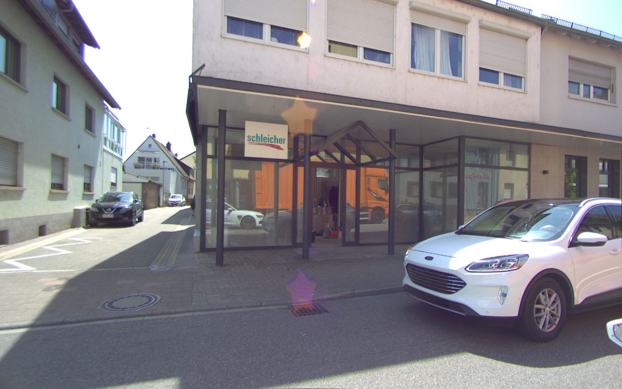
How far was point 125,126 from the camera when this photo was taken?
23497 millimetres

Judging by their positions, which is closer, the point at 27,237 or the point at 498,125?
the point at 498,125

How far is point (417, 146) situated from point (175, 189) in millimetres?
42723

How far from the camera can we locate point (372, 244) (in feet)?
31.9

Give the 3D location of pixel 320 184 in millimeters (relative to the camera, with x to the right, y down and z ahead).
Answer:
(406, -695, 18279)

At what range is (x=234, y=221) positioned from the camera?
872 centimetres

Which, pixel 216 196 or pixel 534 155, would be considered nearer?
pixel 216 196

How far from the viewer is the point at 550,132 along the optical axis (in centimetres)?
896

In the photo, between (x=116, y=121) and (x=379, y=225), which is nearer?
(x=379, y=225)

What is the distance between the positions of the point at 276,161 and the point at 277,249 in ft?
7.83

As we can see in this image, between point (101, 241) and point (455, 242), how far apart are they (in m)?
9.84

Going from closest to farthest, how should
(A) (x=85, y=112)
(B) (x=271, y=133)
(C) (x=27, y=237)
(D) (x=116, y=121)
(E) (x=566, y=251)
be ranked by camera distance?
1. (E) (x=566, y=251)
2. (B) (x=271, y=133)
3. (C) (x=27, y=237)
4. (A) (x=85, y=112)
5. (D) (x=116, y=121)

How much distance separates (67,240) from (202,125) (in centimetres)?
540

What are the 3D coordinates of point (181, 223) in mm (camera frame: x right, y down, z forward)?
(-6508, 1285, 15759)

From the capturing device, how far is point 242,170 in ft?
28.9

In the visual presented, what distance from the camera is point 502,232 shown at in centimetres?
474

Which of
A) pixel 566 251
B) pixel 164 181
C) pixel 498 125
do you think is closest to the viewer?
pixel 566 251

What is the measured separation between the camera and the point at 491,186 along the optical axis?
36.9 feet

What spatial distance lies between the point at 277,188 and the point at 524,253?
6464mm

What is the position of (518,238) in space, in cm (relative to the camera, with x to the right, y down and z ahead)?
(264, 51, 411)

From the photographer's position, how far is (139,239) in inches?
402

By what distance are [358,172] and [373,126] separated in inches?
67.0

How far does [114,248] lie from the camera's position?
8.45 meters
